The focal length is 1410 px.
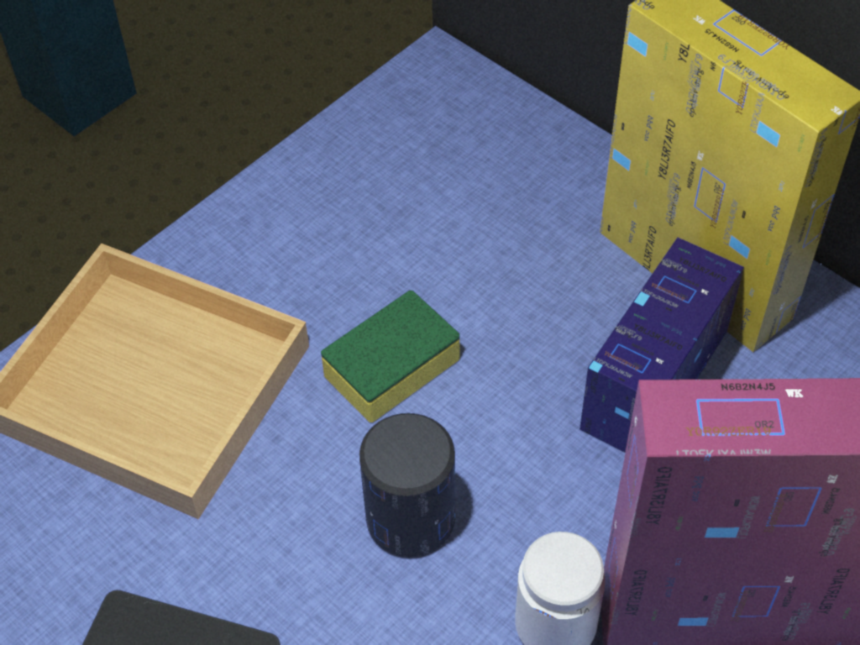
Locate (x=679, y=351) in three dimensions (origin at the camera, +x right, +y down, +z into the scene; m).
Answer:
(0.203, 0.024, 1.150)

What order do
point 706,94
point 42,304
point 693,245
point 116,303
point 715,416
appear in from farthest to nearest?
point 42,304
point 116,303
point 693,245
point 706,94
point 715,416

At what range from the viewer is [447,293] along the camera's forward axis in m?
1.310

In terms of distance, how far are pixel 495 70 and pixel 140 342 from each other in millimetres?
482

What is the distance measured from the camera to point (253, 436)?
1221 mm

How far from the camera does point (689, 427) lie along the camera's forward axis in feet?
2.831

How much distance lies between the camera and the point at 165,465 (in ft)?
3.942

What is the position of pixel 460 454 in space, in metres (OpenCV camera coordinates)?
(0.026, 0.113, 1.207)

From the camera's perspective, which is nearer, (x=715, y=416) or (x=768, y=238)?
(x=715, y=416)

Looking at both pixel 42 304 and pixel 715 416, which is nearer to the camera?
pixel 715 416

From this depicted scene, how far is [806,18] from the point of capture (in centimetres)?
116.0

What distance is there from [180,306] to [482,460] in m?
0.321

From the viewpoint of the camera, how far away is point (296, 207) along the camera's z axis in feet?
4.513

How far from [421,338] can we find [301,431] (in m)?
0.132

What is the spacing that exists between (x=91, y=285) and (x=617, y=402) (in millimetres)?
499

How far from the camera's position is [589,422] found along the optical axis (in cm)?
120.1

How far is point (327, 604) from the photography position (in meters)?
1.127
